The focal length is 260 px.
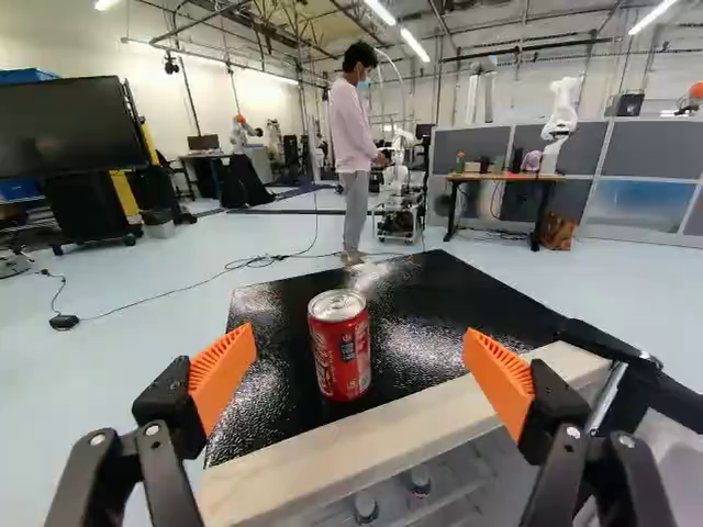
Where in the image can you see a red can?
(339,346)

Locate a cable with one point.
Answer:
(209, 280)

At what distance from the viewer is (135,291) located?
2.206 meters

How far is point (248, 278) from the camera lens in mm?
2375

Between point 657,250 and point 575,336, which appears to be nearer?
point 575,336

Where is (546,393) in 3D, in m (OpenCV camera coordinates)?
(0.084, 0.054, 0.119)

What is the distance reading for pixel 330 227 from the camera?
12.349 ft

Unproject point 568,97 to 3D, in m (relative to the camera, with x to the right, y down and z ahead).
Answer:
(1.693, -1.473, 2.116)

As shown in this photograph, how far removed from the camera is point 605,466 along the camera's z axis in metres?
0.097

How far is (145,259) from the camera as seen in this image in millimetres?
2875

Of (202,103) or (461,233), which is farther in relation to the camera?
(202,103)

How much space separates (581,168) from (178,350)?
3.972m

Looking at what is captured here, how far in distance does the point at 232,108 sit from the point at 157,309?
20.809 feet

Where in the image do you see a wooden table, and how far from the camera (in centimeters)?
(505,178), 258.4 centimeters

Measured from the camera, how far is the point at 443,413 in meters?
0.253

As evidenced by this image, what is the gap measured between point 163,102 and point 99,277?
15.385 ft

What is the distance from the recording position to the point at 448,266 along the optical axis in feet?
1.852

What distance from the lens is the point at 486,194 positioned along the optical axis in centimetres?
326.0

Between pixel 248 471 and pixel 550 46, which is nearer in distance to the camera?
pixel 248 471

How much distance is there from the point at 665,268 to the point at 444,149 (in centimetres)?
243.8
